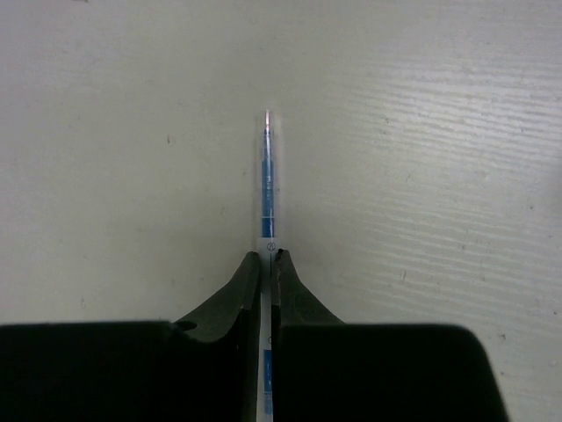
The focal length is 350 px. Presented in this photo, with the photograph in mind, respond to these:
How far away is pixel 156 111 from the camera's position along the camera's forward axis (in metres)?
0.156

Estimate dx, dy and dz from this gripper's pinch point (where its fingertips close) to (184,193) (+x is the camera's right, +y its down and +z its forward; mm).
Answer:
(-39, -28, 6)

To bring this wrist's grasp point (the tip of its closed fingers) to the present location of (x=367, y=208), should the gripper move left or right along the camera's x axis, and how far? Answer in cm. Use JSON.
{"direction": "right", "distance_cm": 3.9}

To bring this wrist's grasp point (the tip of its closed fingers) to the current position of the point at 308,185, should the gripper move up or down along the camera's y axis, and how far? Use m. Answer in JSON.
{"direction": "up", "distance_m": 0.031}

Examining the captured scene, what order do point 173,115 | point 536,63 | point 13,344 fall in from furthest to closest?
point 173,115 > point 536,63 > point 13,344

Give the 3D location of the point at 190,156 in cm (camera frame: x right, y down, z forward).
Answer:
(-4.1, -2.5, 15.4)

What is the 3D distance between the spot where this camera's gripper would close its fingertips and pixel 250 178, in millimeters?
35

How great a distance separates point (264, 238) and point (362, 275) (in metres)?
0.043

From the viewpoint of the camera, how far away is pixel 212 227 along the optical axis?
15.4 centimetres

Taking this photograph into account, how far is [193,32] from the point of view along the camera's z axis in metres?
0.151

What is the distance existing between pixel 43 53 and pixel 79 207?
7.7 centimetres

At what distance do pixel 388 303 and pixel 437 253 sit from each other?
28 mm

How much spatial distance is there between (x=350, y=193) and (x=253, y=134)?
0.048 m

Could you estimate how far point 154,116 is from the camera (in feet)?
0.513

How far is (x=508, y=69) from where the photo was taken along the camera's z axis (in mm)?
128

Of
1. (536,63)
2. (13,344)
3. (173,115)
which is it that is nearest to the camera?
(13,344)

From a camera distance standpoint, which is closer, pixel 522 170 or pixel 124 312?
pixel 522 170

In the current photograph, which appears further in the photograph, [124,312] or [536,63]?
[124,312]

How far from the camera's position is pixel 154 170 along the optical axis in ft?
0.518

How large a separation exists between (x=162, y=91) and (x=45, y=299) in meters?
0.120

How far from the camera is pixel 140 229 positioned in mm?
161

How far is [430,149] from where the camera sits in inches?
5.31

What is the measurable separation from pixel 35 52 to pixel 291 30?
0.414 feet

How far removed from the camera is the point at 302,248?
0.481 ft

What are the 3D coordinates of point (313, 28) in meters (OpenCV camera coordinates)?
(0.012, -0.076, 0.141)

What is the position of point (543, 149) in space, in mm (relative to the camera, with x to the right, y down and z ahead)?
(97, -24, 127)
